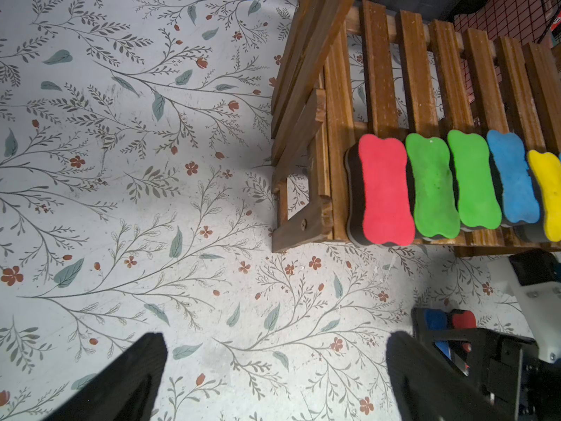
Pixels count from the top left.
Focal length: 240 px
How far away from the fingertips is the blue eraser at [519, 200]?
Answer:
~0.210 m
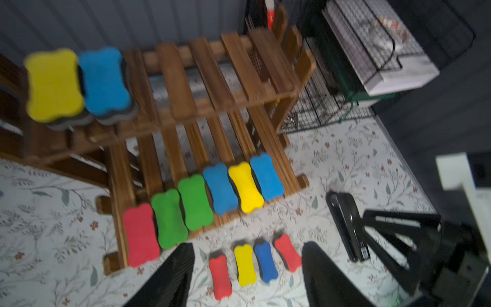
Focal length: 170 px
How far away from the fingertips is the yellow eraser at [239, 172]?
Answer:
~0.174 m
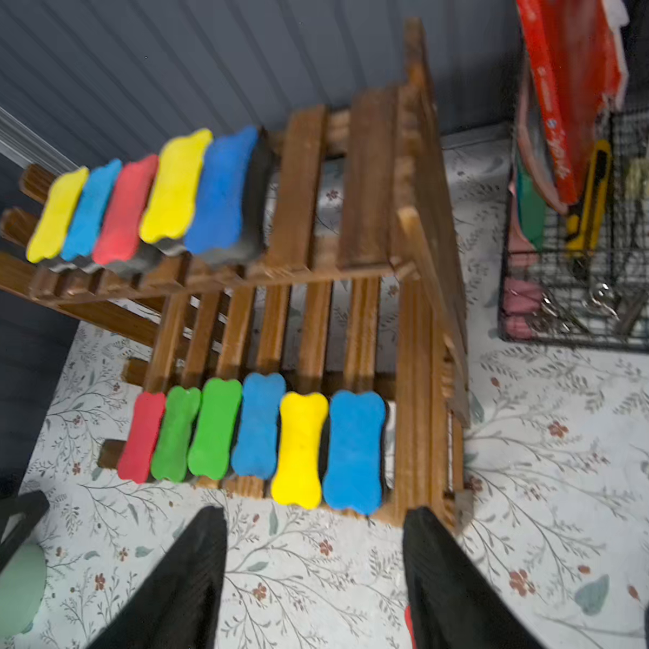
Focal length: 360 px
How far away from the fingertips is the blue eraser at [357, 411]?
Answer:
~0.155 m
